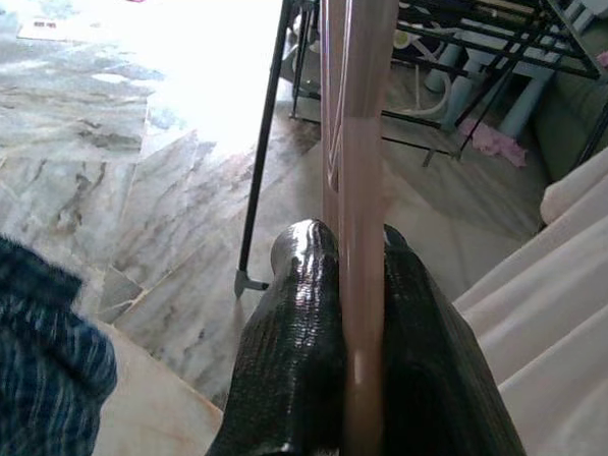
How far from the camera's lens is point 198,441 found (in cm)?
69.2

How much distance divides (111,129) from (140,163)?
156 mm

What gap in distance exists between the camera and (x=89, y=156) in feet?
3.46

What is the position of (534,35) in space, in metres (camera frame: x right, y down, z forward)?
(0.507, -0.425, 0.903)

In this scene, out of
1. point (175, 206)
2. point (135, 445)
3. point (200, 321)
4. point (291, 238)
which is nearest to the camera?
point (291, 238)

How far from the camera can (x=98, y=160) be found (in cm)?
105.2

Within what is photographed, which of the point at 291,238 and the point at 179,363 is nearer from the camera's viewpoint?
the point at 291,238

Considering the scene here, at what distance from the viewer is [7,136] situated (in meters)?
1.05

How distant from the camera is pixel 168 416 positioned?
0.71 metres

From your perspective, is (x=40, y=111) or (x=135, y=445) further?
(x=40, y=111)

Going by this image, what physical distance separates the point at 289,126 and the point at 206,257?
0.54 m

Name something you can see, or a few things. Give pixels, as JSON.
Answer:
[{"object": "pale pink hanger", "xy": [354, 180]}]

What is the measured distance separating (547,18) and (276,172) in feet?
2.36

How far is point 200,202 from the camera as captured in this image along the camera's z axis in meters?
1.02

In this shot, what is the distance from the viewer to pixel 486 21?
3.128 feet

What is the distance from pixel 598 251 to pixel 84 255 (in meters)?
0.89

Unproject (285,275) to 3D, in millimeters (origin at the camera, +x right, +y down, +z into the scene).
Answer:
(-3, 8, 68)

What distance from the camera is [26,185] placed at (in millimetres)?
964
